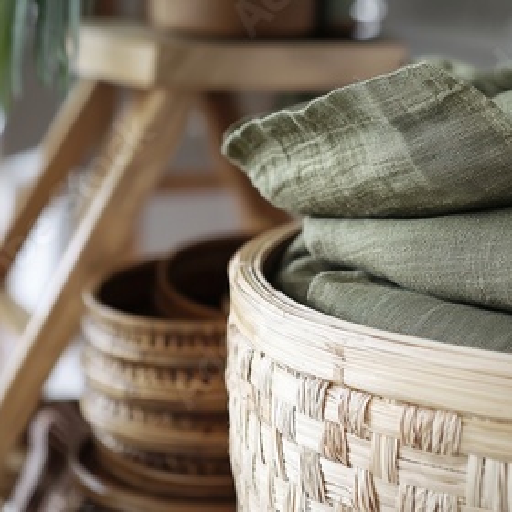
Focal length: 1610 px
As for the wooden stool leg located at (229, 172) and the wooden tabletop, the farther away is the wooden stool leg.
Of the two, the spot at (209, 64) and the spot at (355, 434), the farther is the spot at (209, 64).
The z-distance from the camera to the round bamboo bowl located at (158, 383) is 1.7 metres.
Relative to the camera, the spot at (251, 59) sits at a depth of 1.8 metres.
